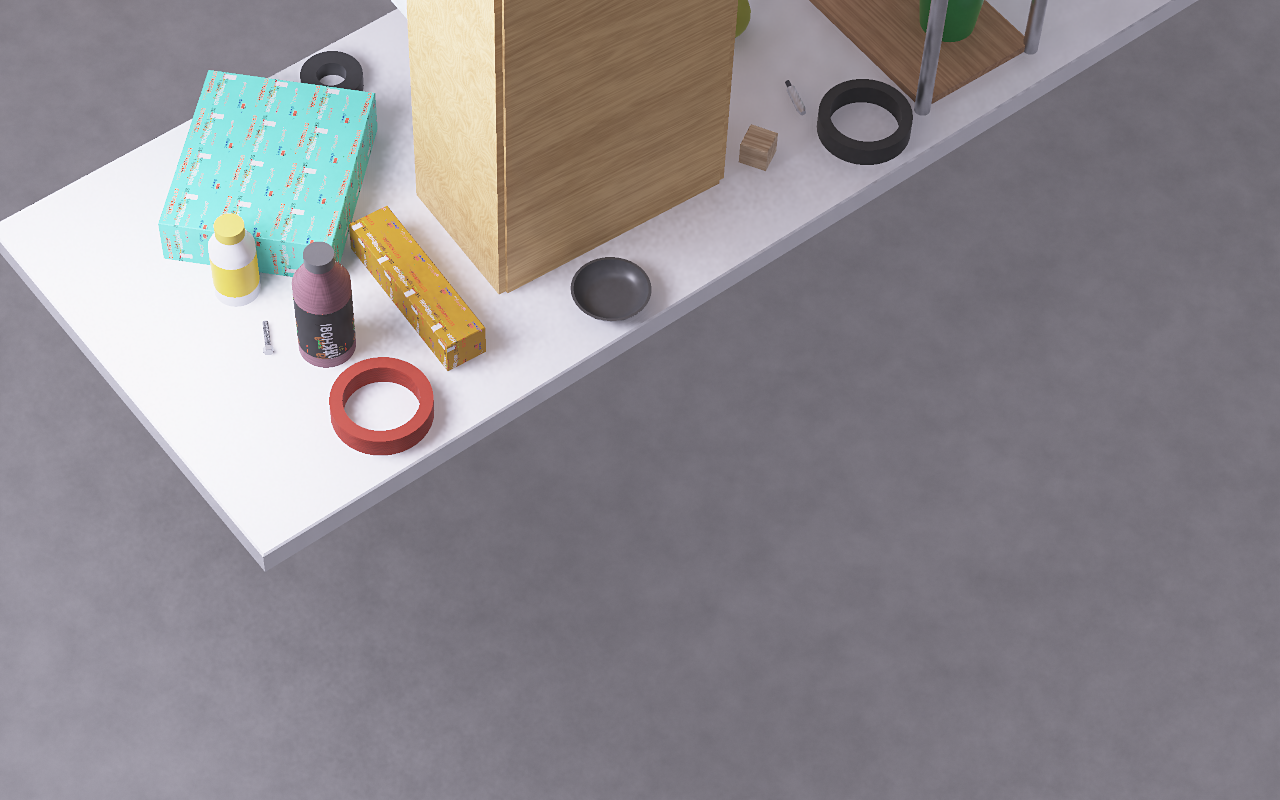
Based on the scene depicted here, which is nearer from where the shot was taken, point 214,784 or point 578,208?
point 578,208

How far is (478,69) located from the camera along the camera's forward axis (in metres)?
2.723

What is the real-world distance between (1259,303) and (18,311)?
5.530 feet

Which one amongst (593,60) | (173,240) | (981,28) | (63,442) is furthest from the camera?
(63,442)

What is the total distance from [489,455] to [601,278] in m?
0.883

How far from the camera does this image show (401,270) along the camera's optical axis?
9.597 feet

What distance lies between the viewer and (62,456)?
3800mm

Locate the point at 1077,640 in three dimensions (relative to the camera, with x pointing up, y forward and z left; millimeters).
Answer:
(-303, 3681, -551)

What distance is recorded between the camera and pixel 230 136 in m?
2.999

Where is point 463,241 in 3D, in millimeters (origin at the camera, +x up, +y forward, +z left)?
(161, 2979, 180)

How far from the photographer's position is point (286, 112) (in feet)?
9.909

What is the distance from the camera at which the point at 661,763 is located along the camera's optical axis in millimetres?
3562

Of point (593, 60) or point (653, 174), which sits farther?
point (653, 174)

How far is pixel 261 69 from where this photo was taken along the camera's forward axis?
4.200m

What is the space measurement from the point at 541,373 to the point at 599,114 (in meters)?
0.267

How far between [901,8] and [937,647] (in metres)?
0.881

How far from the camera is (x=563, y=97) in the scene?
2778 millimetres
